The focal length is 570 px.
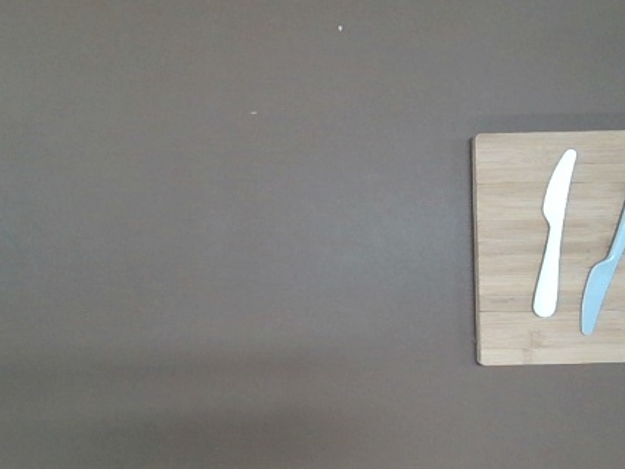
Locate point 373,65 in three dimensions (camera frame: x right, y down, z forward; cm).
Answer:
(6.4, -17.6, 61.3)

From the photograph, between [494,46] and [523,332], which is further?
[494,46]

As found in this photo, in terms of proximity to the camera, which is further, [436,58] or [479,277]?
[436,58]

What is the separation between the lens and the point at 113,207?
0.617m

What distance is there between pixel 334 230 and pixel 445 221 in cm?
11.6

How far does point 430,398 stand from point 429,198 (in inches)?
8.20

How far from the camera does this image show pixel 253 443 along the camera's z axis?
586 millimetres

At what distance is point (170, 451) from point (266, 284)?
202 millimetres

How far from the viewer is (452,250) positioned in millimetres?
591

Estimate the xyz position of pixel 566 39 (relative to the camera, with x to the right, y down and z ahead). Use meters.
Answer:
(0.268, -0.205, 0.603)

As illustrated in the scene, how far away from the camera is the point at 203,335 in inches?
23.59

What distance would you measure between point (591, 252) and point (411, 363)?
217 millimetres

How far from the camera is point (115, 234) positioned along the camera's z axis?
61.4cm

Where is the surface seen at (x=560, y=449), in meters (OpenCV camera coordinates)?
(0.259, 0.223, 0.566)

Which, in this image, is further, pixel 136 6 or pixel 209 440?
pixel 136 6

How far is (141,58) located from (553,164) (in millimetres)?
444

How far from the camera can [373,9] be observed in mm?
619

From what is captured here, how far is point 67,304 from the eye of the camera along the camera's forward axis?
2.003 ft

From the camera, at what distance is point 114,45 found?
63.2 cm

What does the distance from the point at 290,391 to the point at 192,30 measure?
39.3 centimetres

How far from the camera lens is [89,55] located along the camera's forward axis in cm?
63.2
